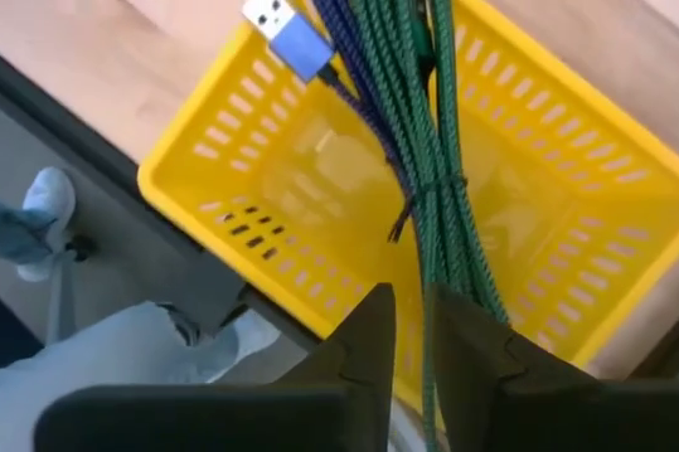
To line up with the gripper, the silver USB plug near [279, 25] must be moved to the right in this image.
For the silver USB plug near [279, 25] versus the yellow basket near [226, 164] in the camera frame, the vertical direction is up.
The sideways direction that takes the gripper toward the yellow basket near [226, 164] is left.
